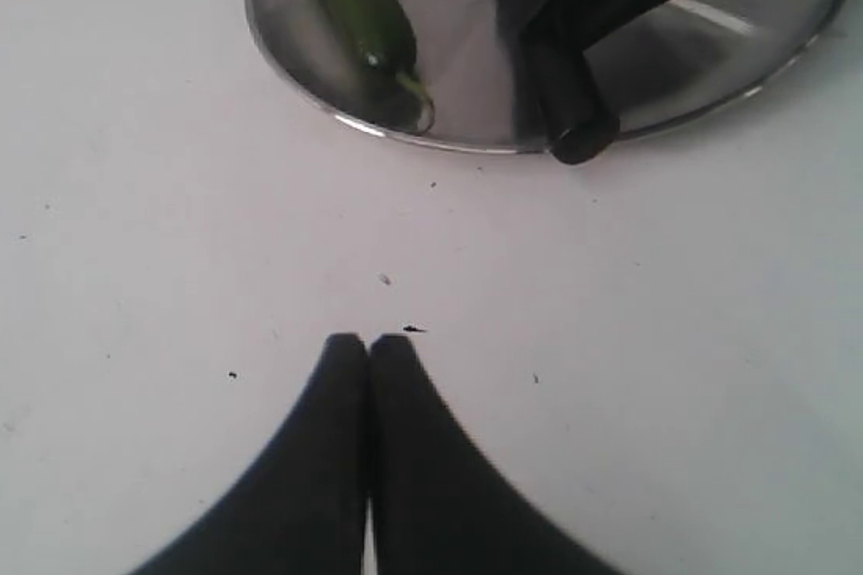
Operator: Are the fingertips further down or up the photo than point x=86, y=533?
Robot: The fingertips are further up in the photo.
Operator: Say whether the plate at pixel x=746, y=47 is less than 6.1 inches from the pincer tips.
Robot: No.
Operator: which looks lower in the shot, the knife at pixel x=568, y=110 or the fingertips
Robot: The fingertips are lower in the shot.
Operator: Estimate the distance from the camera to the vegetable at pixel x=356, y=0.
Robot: Its depth is about 13.0 inches.
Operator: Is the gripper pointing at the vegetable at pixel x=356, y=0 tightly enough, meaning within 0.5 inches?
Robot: No.
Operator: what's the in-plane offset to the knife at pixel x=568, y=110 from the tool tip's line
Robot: It needs 2.8 inches to the right and 0.1 inches up.
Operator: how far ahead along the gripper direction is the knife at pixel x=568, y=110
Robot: Roughly 6.2 inches ahead of the tips.
